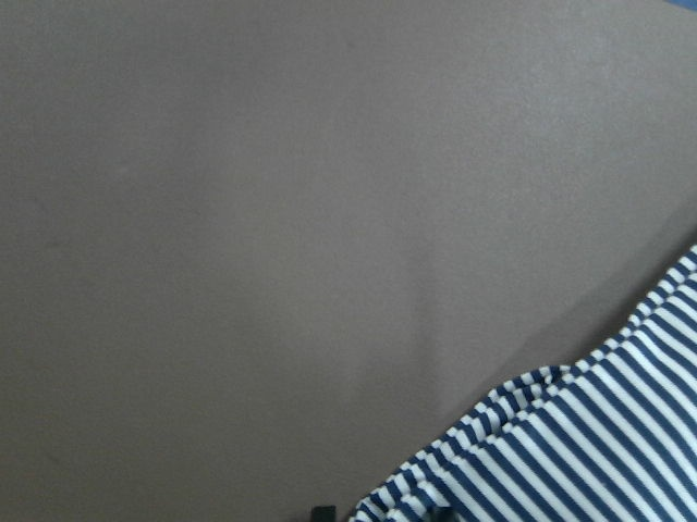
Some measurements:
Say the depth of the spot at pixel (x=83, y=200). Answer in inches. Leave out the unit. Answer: 6.7
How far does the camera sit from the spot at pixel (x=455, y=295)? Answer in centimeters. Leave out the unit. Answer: 17.5
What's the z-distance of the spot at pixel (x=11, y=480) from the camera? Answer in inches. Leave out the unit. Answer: 6.0
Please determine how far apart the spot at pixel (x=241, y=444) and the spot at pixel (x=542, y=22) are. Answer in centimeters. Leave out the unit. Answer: 19.1
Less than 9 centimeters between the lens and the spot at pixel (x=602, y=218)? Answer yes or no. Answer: no
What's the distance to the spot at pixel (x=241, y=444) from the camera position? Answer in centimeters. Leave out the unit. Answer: 16.0
